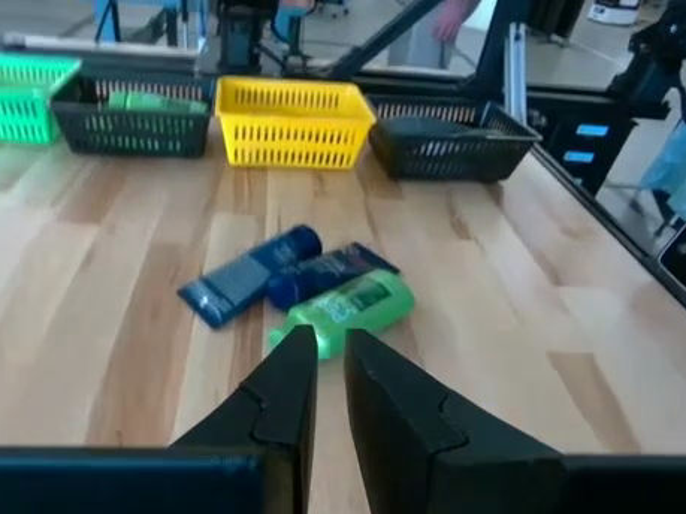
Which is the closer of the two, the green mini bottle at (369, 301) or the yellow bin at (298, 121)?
The green mini bottle.
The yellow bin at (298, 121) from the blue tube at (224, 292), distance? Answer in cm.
Estimated: 21cm.
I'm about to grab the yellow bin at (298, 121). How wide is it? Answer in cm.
The yellow bin at (298, 121): about 14cm.
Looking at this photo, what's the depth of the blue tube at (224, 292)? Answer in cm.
Roughly 32cm from the viewpoint.
